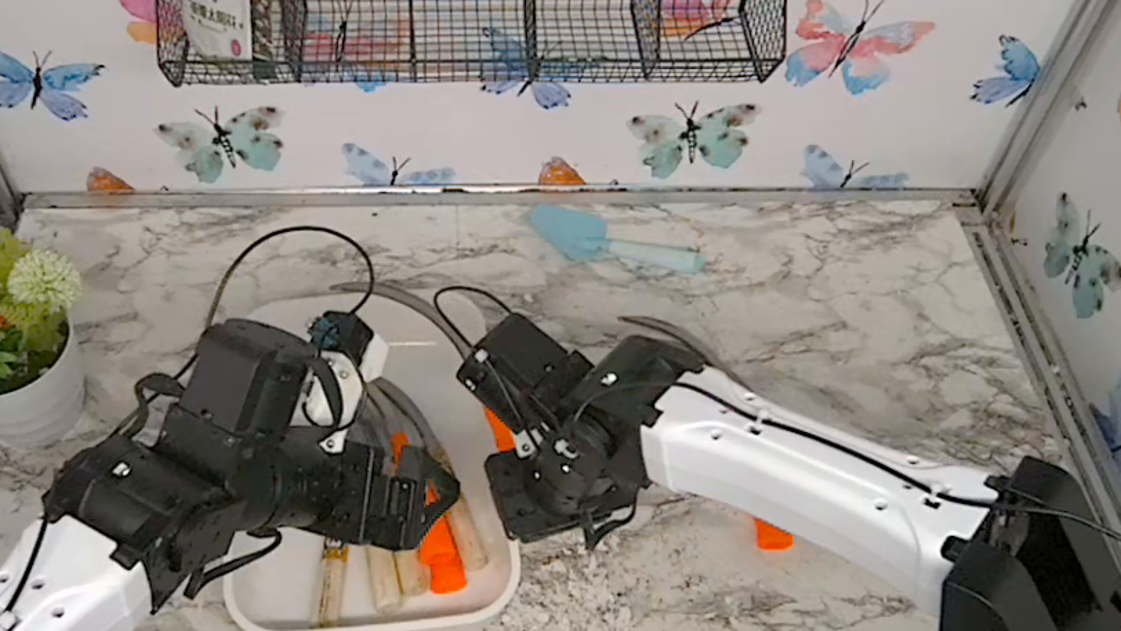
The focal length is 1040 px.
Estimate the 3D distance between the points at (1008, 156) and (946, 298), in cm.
20.4
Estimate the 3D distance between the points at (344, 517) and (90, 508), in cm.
18.3
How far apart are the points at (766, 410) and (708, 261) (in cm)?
62.8
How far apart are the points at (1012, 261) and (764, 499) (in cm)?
86.4
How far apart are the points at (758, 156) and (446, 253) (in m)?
0.393
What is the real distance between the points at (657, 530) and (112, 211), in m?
0.735
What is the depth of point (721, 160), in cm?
124.9
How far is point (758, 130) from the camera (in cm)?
122.0
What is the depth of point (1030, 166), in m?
1.204
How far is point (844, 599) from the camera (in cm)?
92.4
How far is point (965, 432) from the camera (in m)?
1.033
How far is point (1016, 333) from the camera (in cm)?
113.4
